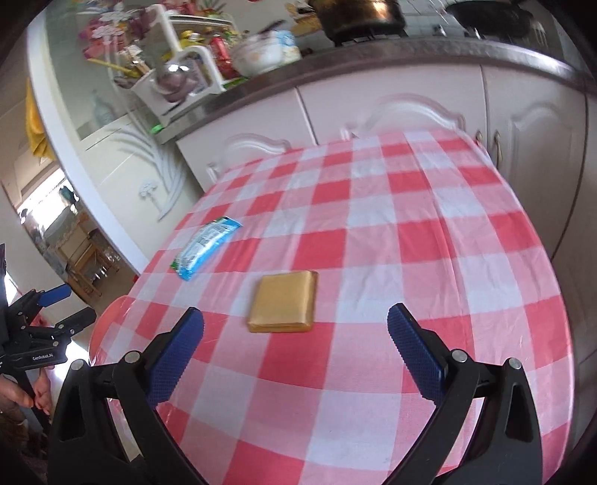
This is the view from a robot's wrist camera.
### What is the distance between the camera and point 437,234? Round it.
19 cm.

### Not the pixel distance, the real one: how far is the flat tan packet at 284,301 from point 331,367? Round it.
7 cm.

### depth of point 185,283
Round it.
28 cm.

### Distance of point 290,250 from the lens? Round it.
26 cm.

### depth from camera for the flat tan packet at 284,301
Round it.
19 cm.

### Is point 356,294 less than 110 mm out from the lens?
No.

